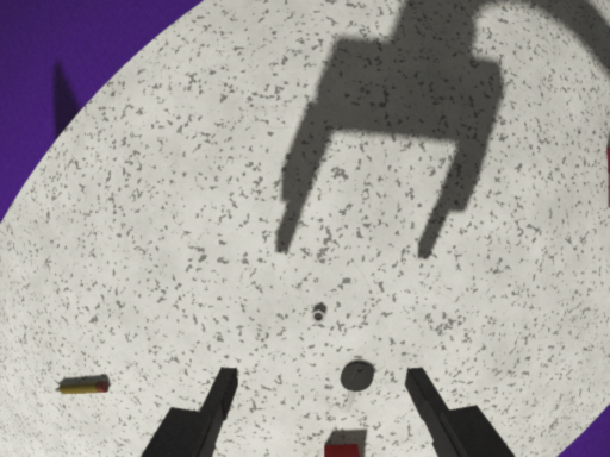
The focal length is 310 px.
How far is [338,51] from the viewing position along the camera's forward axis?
22.1cm

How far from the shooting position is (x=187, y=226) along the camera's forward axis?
0.233 metres

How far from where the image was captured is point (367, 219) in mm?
227

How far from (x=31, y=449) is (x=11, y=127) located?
1.527m

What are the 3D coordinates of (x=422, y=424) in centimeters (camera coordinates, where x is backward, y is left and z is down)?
(-23.4, -10.7, 17.8)

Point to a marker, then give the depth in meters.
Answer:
(83, 388), 0.236 meters

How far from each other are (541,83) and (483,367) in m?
0.266

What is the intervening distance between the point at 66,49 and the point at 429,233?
163.9 centimetres

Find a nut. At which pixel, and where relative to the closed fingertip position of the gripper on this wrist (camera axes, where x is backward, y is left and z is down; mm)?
(319, 319), offset (-69, -1, -15)

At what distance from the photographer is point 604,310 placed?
22.0 centimetres

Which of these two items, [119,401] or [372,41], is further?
[119,401]

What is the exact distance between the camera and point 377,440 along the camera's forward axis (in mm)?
236

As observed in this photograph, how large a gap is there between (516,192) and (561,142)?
0.260 feet

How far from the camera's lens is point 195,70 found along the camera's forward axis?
0.743 feet

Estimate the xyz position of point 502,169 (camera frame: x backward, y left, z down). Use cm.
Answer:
(-22.0, -16.2, -4.8)

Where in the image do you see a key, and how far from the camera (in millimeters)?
(355, 381), 231 millimeters

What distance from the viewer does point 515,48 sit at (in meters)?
0.213

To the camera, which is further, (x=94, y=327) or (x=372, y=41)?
(x=94, y=327)

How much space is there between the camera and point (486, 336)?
0.747 ft

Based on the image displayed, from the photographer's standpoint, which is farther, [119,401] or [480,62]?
[119,401]
